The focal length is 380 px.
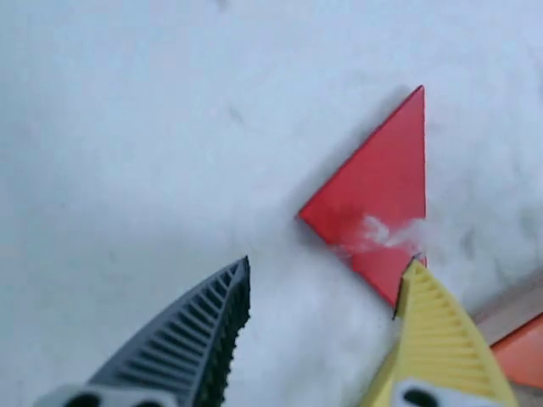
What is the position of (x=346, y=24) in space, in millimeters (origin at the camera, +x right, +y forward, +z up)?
(31, 159, 74)

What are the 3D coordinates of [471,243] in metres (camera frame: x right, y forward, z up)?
(0.082, 0.157, -0.016)

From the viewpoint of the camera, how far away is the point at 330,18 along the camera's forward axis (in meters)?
0.159

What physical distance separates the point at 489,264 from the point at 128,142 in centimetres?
15.6

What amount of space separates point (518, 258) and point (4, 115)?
21.9 centimetres

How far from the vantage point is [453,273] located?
0.157m

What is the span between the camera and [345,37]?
159 mm

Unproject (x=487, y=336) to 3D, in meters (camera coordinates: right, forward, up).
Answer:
(0.083, 0.149, -0.051)

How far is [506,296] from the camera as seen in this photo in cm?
15.3

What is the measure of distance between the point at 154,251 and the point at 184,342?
2.94 inches

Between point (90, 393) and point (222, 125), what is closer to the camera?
point (90, 393)

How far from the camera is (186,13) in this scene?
0.521 ft

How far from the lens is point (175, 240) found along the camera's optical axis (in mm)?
157

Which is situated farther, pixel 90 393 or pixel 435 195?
pixel 435 195

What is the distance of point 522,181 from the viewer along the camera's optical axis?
158 millimetres

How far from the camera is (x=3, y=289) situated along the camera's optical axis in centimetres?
15.7

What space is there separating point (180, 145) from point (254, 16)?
2.42 inches

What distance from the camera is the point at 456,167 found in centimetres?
15.8

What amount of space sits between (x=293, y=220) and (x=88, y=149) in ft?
0.292

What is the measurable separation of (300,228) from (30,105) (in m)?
0.122

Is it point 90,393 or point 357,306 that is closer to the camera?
point 90,393
